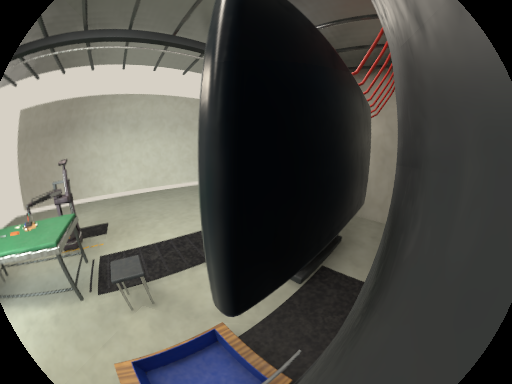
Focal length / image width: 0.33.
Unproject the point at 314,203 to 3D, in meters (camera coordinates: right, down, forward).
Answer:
(0.053, 0.010, 0.146)

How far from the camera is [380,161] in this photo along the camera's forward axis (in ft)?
11.438

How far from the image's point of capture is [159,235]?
9.545 feet

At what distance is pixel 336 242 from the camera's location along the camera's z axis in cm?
266.7

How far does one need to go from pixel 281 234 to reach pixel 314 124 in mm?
90

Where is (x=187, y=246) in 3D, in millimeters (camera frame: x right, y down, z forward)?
(-1178, 937, 2622)

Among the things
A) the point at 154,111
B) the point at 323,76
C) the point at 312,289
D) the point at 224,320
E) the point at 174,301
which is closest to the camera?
the point at 323,76

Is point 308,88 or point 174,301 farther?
point 174,301

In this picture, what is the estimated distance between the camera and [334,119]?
0.499ft

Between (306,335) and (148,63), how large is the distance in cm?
655.6

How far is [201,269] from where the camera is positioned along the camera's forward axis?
6.932ft

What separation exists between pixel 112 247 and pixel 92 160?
224.99 inches

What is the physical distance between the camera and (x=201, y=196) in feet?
0.284

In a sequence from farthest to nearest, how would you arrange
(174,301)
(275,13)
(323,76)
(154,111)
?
(154,111) → (174,301) → (323,76) → (275,13)

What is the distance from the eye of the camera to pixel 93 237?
230.1 cm

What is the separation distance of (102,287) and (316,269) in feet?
9.875

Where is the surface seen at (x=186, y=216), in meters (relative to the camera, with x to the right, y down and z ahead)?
(-1.761, 0.621, 3.980)

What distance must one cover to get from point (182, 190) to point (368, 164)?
7200 millimetres

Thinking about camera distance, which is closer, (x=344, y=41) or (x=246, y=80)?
(x=246, y=80)

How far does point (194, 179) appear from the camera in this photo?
8.721 meters

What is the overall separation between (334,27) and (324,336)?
4.861 metres

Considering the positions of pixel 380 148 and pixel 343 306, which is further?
pixel 380 148

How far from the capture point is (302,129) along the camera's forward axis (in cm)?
11.2
